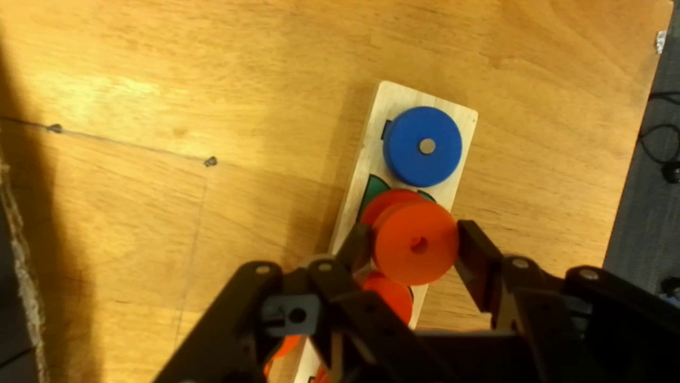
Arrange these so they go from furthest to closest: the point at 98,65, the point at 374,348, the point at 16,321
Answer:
1. the point at 98,65
2. the point at 16,321
3. the point at 374,348

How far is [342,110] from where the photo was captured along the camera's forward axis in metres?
0.20

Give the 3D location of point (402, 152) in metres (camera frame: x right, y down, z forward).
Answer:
(0.028, -0.019, 0.179)

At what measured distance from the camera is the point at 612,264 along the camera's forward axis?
1.26 metres

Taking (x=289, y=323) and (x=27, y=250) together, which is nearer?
(x=289, y=323)

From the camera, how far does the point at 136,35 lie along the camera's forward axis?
17.6 cm

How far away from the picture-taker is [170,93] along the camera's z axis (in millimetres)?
181

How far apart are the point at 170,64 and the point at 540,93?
0.619 feet

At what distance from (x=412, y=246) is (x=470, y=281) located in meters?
0.03

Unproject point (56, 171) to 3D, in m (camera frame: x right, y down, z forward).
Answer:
(-0.129, -0.010, 0.177)

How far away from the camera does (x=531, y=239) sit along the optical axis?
8.66 inches

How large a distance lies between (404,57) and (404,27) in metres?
0.01

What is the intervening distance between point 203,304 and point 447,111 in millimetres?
153

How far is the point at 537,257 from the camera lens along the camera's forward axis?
0.22 meters

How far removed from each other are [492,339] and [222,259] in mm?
137

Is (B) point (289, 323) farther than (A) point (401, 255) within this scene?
No

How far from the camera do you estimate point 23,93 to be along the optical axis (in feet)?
0.56

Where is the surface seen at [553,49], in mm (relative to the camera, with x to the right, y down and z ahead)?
(114, -78, 209)

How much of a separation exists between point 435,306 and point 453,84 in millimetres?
120

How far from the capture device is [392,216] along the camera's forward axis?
0.507ft

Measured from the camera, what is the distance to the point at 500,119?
0.21 metres

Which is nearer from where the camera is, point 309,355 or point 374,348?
point 374,348

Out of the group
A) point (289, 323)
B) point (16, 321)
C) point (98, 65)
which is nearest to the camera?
point (289, 323)
